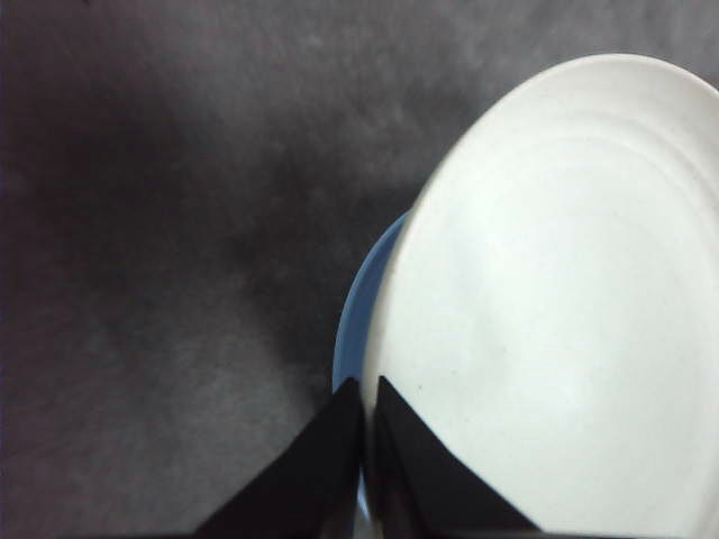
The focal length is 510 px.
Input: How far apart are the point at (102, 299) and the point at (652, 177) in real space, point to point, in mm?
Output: Approx. 216 millimeters.
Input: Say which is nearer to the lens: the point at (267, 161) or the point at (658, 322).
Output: The point at (658, 322).
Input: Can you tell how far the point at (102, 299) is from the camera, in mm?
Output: Approx. 207 millimeters.
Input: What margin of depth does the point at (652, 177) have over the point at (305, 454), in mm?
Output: Approx. 99 millimeters.
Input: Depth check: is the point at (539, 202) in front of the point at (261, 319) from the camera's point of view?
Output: Yes.
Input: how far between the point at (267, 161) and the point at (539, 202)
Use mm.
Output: Approx. 139 millimeters.
